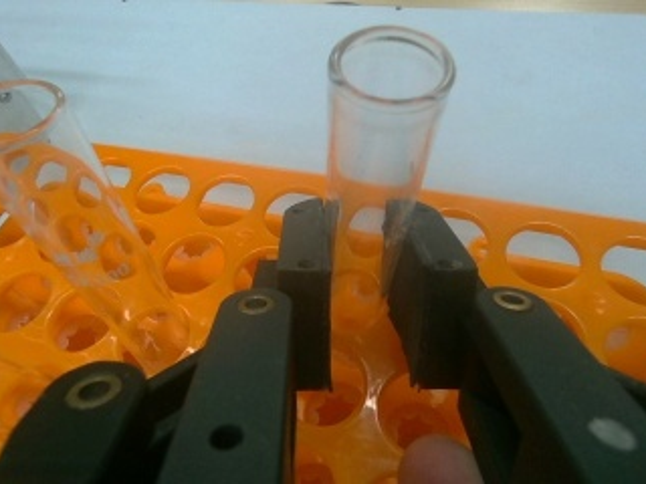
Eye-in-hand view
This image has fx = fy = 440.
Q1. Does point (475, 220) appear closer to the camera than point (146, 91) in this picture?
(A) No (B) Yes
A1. (B) Yes

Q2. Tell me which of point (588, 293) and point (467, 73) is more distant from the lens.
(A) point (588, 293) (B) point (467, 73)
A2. (B) point (467, 73)

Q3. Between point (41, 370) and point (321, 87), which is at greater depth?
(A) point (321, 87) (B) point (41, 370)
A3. (A) point (321, 87)

